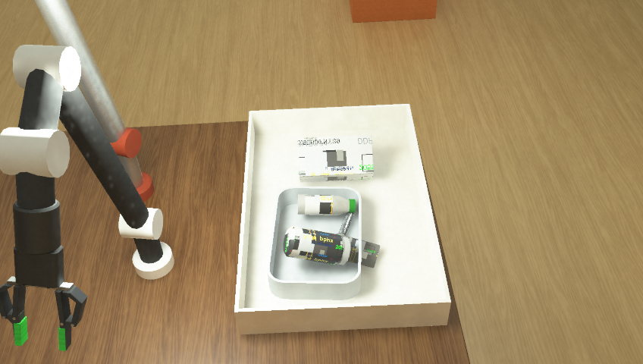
Q1. how far apart the bin at (311,268) and point (245,333)
Give it in meters.
A1. approx. 0.20 metres

Q2. Give the depth of the bottle at (324,205) relative to the camera. Give it in meters.
A2. approx. 1.42 metres

Q3. Range to point (398,313)? Give it in meters.
A3. approx. 1.24 metres

Q4. nearer the camera? the jar at (316,246) or the box at (335,158)
A4. the jar

